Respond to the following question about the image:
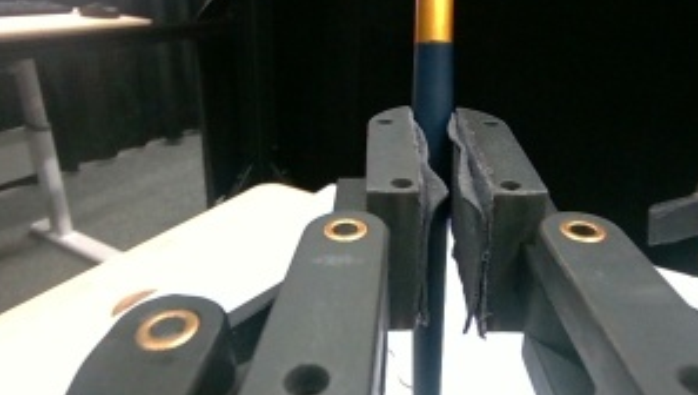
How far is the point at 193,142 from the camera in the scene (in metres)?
2.574

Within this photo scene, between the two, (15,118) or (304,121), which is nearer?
(304,121)

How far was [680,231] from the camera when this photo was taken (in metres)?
0.297

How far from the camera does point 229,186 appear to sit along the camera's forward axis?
147.9cm

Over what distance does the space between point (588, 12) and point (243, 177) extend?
0.935 m

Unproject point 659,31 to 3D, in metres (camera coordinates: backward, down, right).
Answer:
(-0.759, -0.265, 0.496)

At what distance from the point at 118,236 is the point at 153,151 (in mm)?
792

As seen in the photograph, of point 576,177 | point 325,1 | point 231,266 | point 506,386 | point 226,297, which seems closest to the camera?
point 506,386

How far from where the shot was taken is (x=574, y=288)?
61 millimetres

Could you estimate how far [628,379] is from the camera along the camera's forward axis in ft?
0.158

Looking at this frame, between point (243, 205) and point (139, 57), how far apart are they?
75.24 inches

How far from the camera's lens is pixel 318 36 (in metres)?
1.196

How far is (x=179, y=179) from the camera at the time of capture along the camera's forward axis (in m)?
2.161

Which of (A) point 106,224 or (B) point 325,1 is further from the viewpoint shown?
(A) point 106,224

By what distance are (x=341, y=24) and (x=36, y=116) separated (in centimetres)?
94.0

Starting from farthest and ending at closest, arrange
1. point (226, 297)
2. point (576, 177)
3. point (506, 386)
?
point (576, 177) → point (226, 297) → point (506, 386)

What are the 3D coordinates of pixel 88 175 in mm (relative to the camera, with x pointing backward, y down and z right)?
(-2200, -96, -1067)

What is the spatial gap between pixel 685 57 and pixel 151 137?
7.175ft

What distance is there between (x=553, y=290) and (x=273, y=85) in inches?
50.36

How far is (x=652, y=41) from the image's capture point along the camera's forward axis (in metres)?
0.768

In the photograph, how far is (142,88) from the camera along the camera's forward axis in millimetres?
2289

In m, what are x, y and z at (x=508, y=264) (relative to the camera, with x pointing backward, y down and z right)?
(-0.081, 0.011, 0.026)

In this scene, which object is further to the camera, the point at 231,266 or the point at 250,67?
the point at 250,67
